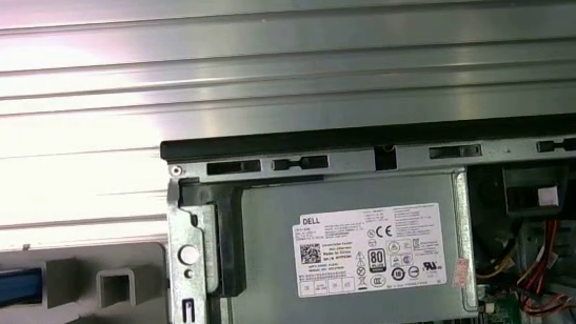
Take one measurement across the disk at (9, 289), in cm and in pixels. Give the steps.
Real size ≈ 2.6 cm
Edges: (8, 270), (11, 305)
Size in pixels = sqrt((11 - 8)^2 + (305 - 270)^2) = 35 px
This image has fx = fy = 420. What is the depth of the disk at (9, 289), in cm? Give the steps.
Distance from the camera = focal length * real size / size in pixels = 420 * 2.6 / 35 = 31.2 cm
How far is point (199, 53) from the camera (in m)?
0.38
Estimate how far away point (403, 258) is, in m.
0.22
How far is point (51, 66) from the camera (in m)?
0.38
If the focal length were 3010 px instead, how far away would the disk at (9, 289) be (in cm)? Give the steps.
Distance from the camera = focal length * real size / size in pixels = 3010 * 2.6 / 35 = 223.6 cm
